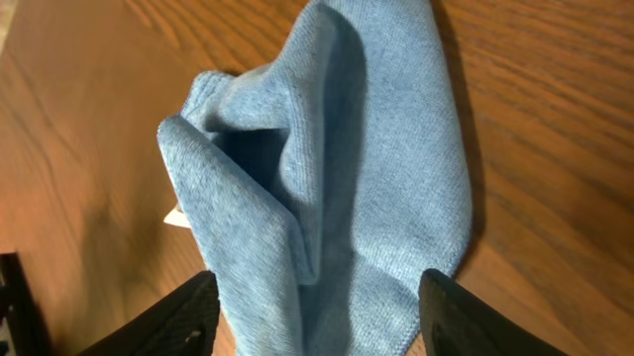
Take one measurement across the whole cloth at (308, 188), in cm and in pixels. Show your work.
Real span: about 15.5 cm
Edges: (186, 216), (463, 154)
Span in the image = sqrt((463 - 186)^2 + (216 - 154)^2) = 284 px
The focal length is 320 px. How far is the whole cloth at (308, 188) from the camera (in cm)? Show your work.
Distance = focal length * real span / span in the image = 320 * 15.5 / 284 = 17.5 cm
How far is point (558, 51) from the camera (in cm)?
14.5
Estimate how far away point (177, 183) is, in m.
0.190
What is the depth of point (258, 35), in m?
0.247
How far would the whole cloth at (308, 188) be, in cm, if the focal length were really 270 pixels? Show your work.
Distance = focal length * real span / span in the image = 270 * 15.5 / 284 = 14.7 cm
